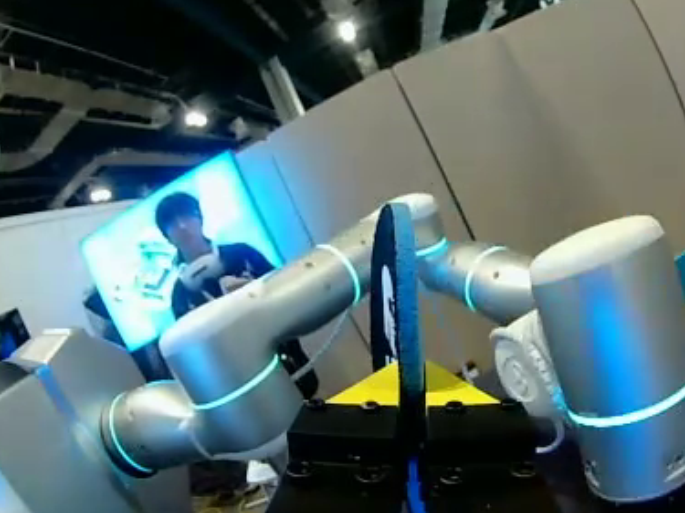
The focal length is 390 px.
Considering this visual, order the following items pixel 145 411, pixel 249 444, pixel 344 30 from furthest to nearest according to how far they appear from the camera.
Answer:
1. pixel 344 30
2. pixel 145 411
3. pixel 249 444

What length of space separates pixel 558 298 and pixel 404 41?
19.769 ft

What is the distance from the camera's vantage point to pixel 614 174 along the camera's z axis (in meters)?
1.621

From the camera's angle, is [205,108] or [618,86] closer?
[618,86]

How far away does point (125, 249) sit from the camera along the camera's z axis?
1.753 m

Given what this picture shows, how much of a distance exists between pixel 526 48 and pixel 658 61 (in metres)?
0.762

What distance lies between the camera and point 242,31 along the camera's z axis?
4265 millimetres

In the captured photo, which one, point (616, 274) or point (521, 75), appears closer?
point (616, 274)

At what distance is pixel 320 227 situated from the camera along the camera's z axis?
6.976ft

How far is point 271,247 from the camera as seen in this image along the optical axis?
1851 millimetres

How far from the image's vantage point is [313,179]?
2.063 m

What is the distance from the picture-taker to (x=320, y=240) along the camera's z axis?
2148 millimetres

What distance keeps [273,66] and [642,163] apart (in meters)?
4.983

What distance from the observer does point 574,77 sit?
156.6cm

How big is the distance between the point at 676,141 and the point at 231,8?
483.4 cm

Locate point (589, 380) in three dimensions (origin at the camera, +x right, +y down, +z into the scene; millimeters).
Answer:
(135, 75, 177)

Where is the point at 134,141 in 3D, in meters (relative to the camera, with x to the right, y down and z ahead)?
(-3.278, -1.637, 5.112)

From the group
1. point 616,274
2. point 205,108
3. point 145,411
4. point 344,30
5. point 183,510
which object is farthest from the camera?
point 205,108

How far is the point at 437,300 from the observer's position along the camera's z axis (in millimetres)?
2027

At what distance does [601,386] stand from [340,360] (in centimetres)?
223.7

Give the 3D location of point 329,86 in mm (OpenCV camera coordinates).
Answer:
(-282, -2727, 5814)

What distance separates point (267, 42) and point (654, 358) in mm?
5572

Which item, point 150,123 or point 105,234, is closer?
point 105,234
